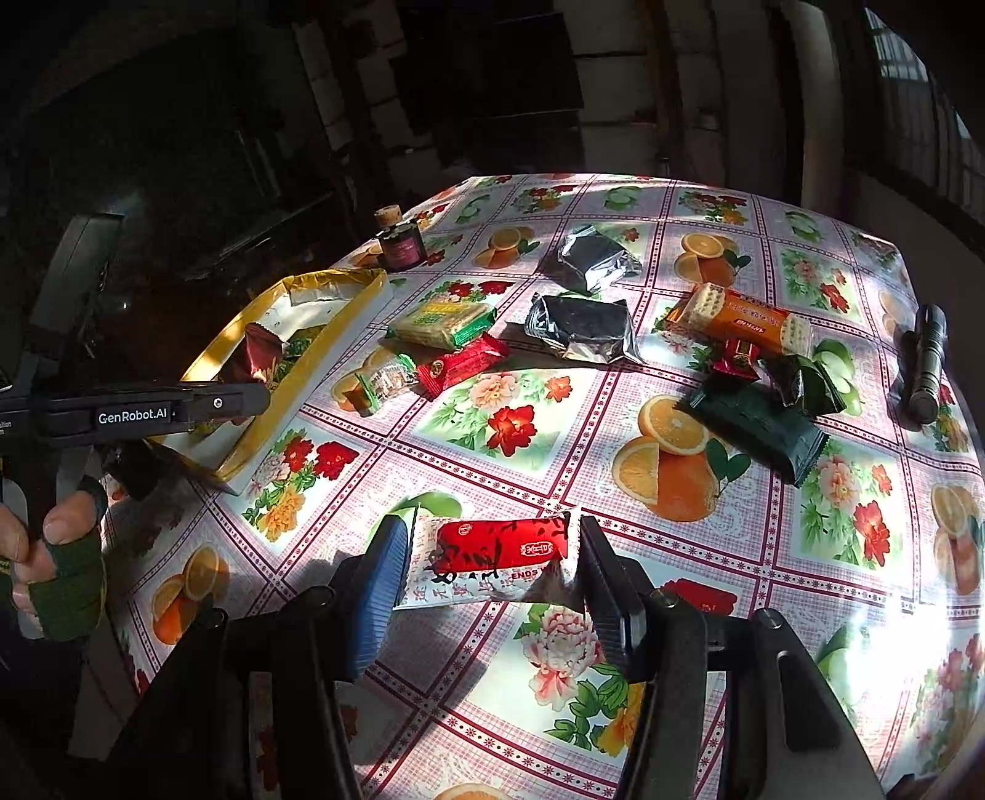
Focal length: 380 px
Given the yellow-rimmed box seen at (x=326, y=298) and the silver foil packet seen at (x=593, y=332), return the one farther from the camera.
The yellow-rimmed box.

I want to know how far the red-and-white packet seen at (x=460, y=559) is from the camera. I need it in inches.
4.1 in.

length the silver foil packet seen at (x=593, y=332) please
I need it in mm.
81 mm.

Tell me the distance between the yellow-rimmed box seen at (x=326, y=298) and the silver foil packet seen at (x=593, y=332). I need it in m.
0.368 m.

